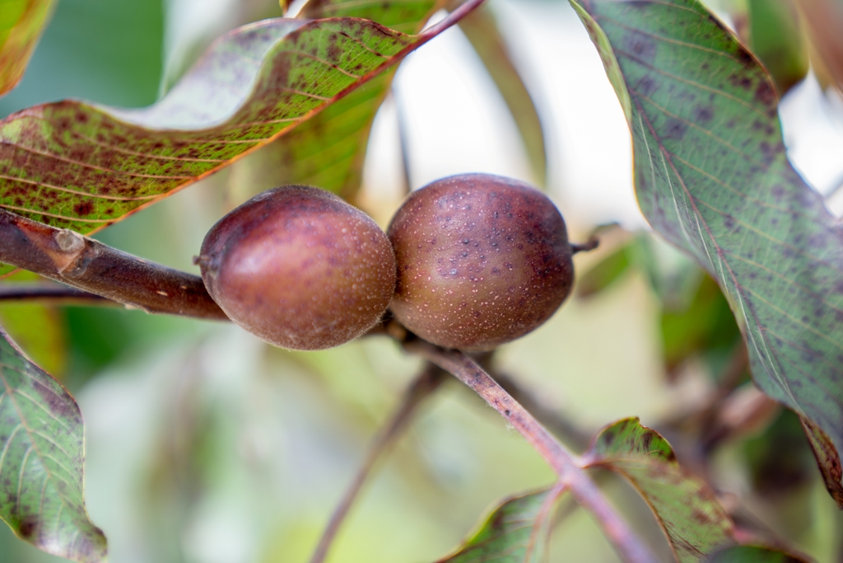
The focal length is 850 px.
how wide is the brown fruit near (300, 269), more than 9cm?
No.
